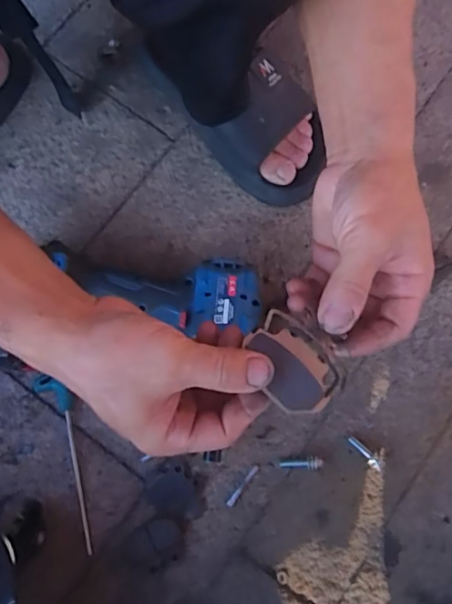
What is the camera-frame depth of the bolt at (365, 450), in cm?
48.7
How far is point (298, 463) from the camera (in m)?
0.480
